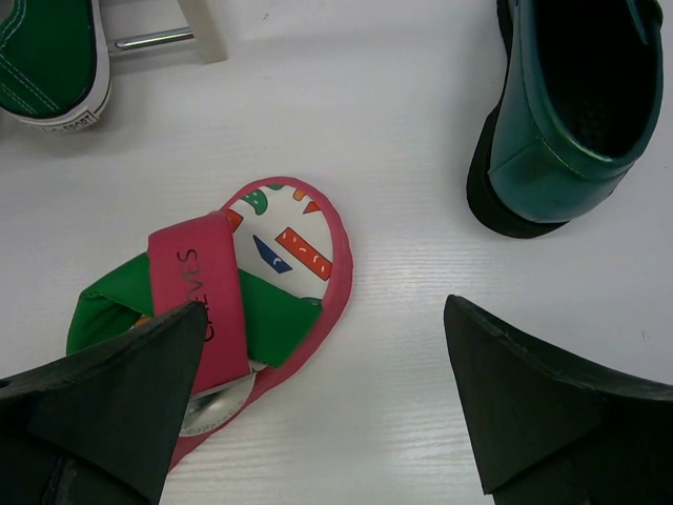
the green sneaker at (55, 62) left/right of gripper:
left
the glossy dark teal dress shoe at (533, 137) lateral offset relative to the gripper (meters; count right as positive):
+0.110
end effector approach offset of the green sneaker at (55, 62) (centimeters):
15.4
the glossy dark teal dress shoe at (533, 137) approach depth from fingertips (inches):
4.3
